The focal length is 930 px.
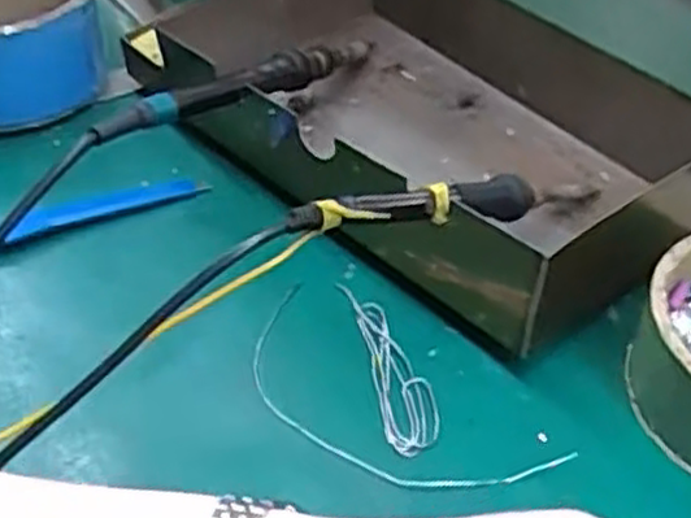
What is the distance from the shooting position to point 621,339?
444 millimetres

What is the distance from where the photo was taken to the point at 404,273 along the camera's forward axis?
0.47 m

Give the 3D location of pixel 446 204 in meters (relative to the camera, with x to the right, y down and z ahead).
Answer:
(0.045, -0.025, 0.419)

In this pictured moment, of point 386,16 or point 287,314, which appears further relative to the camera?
point 386,16

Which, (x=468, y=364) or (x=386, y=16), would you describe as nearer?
(x=468, y=364)

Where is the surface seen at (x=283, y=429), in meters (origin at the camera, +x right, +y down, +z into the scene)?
(-0.026, 0.073, 0.399)

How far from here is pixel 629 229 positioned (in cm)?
40.6

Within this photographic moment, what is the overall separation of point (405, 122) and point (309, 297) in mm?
149

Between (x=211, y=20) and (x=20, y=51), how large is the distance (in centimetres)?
11.1

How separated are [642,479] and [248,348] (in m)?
0.18

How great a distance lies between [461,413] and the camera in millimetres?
408

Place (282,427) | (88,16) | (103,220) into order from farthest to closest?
(88,16) > (103,220) > (282,427)

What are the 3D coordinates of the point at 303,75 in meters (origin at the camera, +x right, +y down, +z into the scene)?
(-0.024, -0.105, 0.539)

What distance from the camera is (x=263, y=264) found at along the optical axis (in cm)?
36.9

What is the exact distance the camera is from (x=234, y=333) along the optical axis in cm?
44.0

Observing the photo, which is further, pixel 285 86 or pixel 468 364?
pixel 285 86

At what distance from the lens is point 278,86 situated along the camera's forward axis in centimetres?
53.5

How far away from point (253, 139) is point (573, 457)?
0.25 meters

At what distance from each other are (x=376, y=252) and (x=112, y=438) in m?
0.15

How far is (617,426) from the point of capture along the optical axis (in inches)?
15.89

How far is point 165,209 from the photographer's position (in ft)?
1.66

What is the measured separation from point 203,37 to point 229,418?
0.28 m

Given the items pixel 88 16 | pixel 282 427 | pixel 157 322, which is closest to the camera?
pixel 157 322
